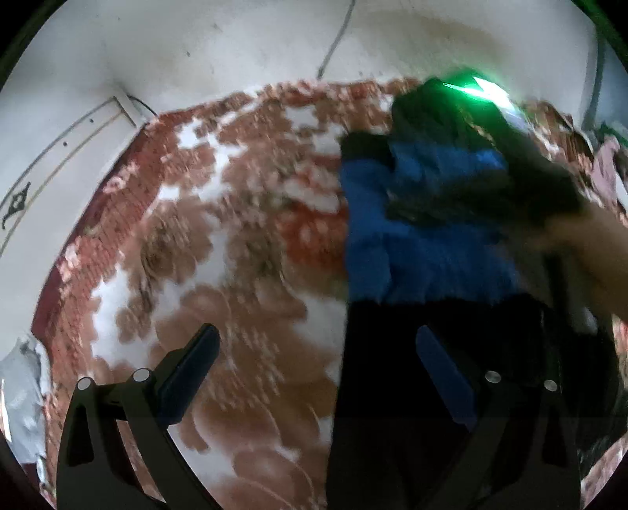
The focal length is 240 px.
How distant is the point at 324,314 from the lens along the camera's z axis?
25.4cm

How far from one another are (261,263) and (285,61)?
0.704 m

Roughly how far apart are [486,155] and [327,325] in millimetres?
482

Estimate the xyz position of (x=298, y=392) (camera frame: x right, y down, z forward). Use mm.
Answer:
(-18, 126, 205)

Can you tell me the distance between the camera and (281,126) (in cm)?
53.6

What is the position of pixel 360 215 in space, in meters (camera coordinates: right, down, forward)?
(0.054, -0.056, 0.306)

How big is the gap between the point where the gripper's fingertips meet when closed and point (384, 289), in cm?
12.5

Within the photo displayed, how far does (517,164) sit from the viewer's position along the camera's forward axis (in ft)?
0.319

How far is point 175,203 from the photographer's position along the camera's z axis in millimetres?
399

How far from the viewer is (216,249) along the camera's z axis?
32.2cm

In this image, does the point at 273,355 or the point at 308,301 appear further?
the point at 308,301

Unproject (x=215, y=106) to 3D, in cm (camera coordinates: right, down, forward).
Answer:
(-33.7, -49.8, 62.8)

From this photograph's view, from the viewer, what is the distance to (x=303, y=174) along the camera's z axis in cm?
40.6

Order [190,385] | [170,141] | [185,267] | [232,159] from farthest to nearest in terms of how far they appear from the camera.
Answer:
[170,141]
[232,159]
[185,267]
[190,385]

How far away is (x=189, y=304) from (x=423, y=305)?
0.889 ft

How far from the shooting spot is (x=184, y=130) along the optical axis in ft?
1.896

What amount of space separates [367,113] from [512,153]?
0.561 meters

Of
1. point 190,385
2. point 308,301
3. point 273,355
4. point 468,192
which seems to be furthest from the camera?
point 308,301

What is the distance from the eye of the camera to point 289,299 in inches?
10.53

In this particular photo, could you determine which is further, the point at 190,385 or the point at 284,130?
the point at 284,130

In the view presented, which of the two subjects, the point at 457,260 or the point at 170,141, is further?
the point at 170,141

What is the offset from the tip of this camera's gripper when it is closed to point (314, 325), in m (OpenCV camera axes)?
(-0.003, 0.035, 0.117)

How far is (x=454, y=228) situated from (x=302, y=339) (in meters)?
0.242

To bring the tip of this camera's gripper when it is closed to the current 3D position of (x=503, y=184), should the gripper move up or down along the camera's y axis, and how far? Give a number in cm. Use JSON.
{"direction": "up", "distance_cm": 7.8}

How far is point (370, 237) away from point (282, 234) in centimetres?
12.0

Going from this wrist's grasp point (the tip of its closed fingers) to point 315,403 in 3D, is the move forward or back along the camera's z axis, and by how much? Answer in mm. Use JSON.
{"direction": "forward", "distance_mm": 67}

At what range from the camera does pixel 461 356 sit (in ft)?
0.252
